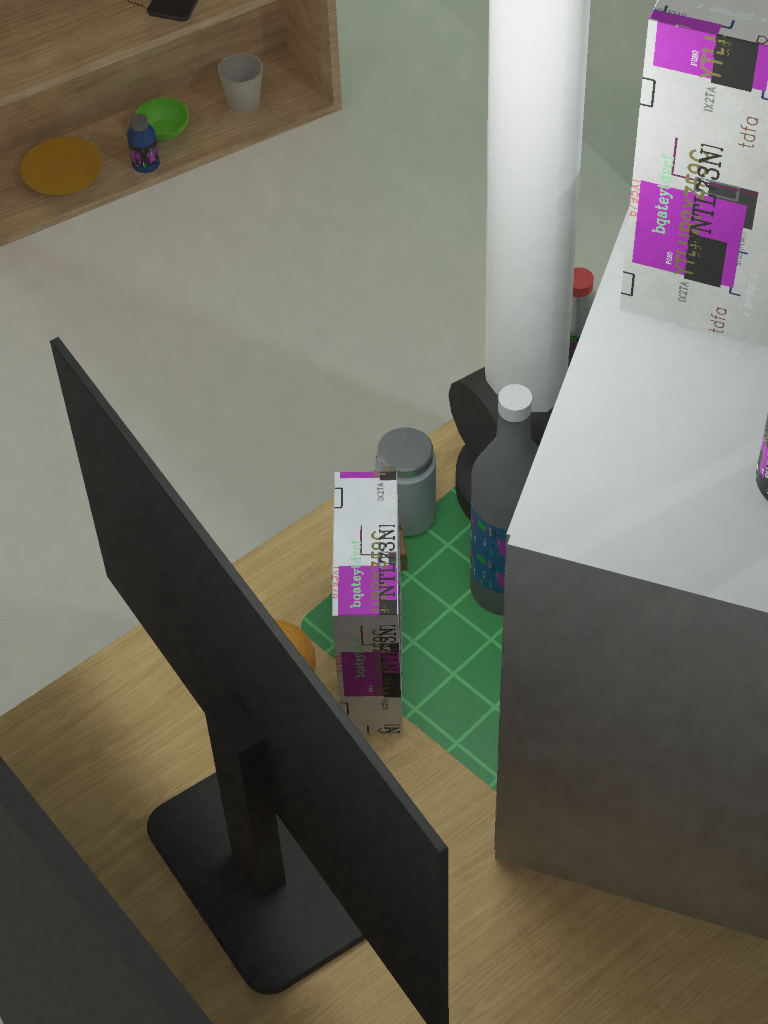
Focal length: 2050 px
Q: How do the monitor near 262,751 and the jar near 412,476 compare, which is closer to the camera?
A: monitor
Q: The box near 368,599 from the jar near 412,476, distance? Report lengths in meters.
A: 0.24
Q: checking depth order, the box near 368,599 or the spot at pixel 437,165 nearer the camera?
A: box near 368,599
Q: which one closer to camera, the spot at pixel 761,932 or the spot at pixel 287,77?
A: spot at pixel 761,932
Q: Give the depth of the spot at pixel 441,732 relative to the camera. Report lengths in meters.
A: 1.97
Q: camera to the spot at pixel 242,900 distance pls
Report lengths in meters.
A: 1.86
